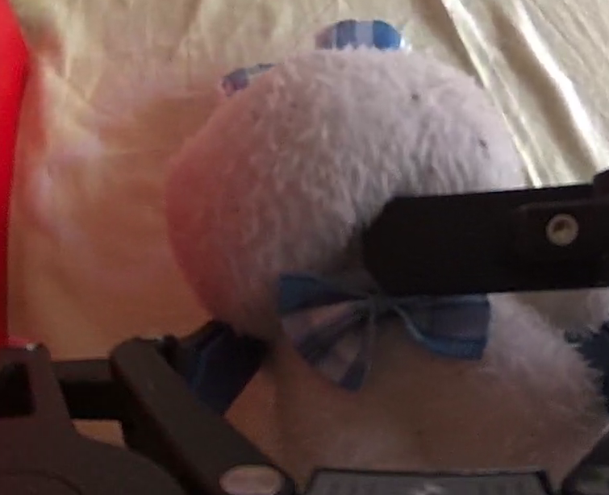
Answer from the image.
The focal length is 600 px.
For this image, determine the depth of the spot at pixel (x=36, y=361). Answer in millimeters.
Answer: 96
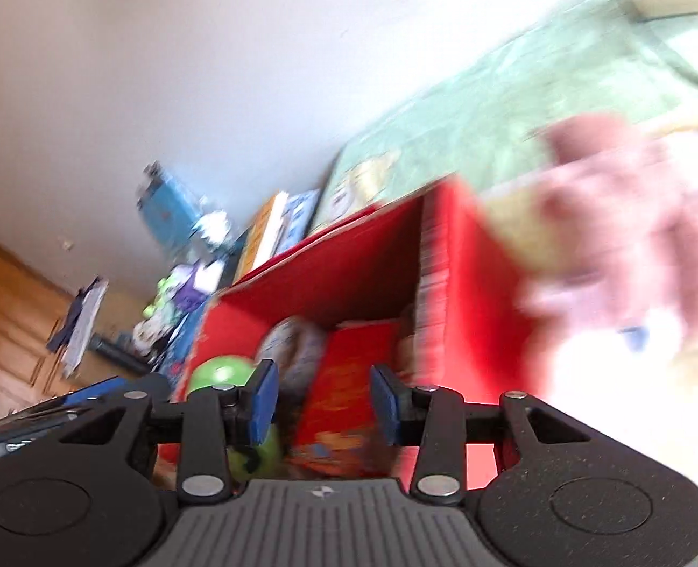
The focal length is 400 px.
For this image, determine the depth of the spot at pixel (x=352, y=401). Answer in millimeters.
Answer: 295
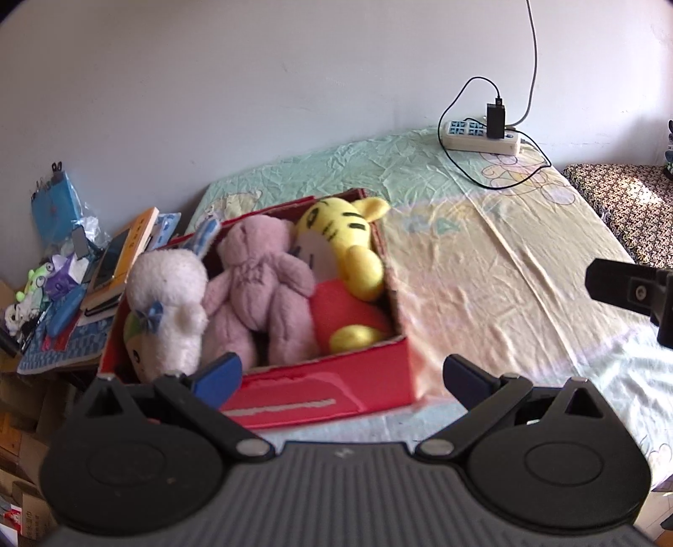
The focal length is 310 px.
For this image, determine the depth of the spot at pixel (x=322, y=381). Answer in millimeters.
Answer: 217
